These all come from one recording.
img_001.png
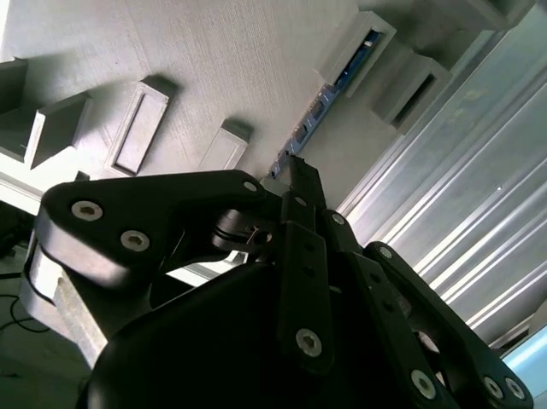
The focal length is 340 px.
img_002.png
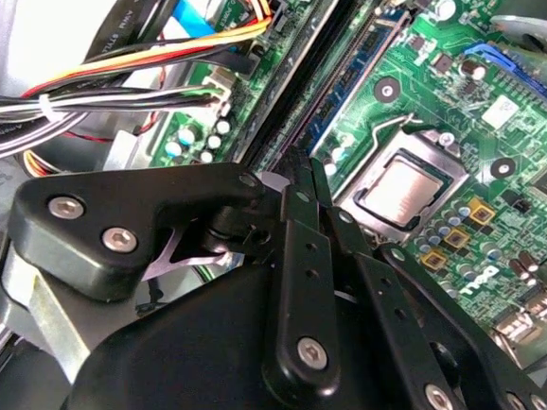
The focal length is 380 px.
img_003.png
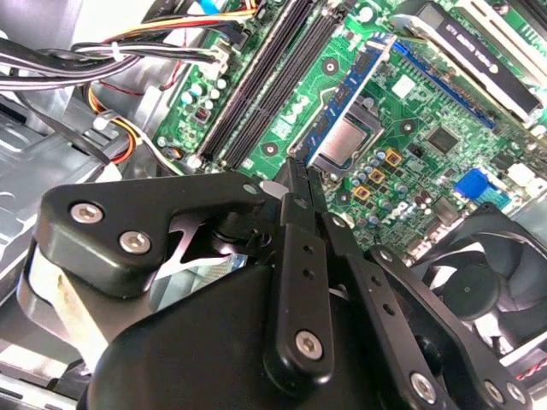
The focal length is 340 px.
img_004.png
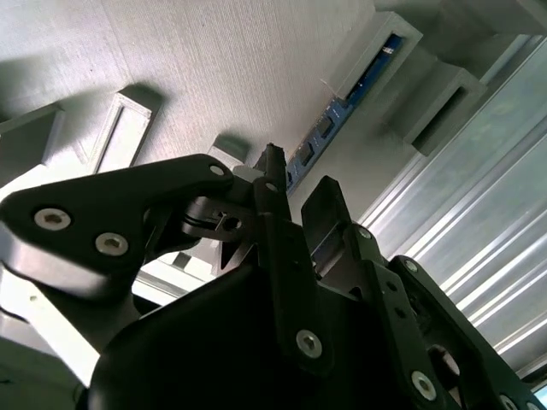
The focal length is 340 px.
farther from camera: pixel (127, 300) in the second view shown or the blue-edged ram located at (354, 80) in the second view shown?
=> the blue-edged ram located at (354, 80) in the second view shown
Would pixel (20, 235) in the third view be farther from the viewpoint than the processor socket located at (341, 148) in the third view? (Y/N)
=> N
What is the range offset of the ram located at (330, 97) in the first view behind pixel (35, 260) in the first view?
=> approximately 8.9 centimeters
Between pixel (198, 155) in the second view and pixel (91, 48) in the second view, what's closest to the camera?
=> pixel (91, 48) in the second view
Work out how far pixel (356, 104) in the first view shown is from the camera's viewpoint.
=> approximately 18.9 centimeters
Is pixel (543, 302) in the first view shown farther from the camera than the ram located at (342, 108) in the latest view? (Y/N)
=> Y
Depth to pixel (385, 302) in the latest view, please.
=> approximately 8.6 centimeters
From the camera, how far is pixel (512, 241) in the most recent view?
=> approximately 20.6 centimeters
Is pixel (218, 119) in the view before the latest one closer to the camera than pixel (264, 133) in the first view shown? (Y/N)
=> N
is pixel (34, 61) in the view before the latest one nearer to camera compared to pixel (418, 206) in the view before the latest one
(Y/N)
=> Y
